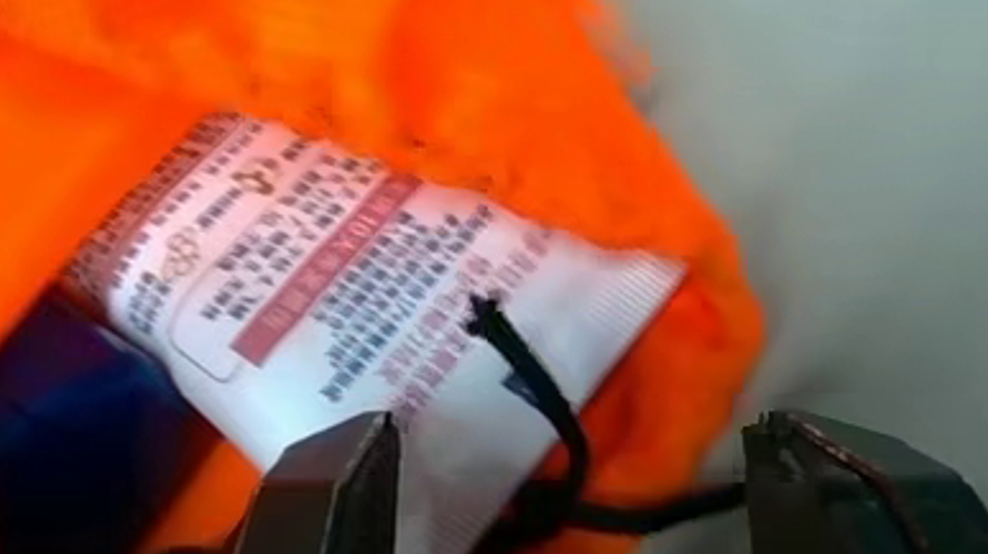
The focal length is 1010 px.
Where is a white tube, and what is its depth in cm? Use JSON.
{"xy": [389, 312], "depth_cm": 11.0}
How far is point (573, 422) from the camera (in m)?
0.10
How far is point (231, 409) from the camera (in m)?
0.11
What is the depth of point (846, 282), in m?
0.12
